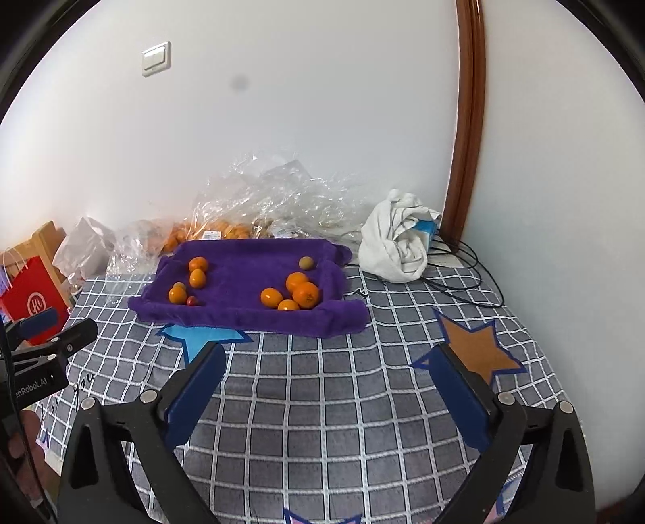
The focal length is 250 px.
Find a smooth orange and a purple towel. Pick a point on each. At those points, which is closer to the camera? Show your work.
Smooth orange: pixel (305, 293), depth ~ 37.6 cm
Purple towel: pixel (242, 268), depth ~ 47.9 cm
Comparison: 37.6 < 47.9
Answer: smooth orange
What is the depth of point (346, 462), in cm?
21.0
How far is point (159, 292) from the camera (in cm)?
38.1
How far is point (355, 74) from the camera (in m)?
0.439
